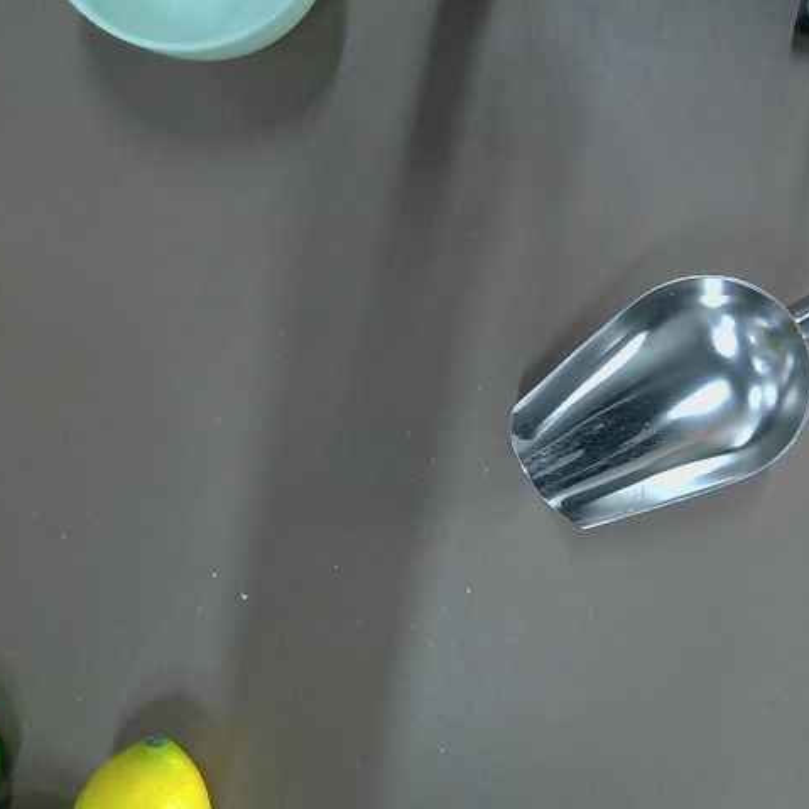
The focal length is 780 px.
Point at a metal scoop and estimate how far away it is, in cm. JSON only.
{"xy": [684, 396], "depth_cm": 36.8}
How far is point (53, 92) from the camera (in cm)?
40.0
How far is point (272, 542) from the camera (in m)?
0.408
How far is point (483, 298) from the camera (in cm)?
39.9
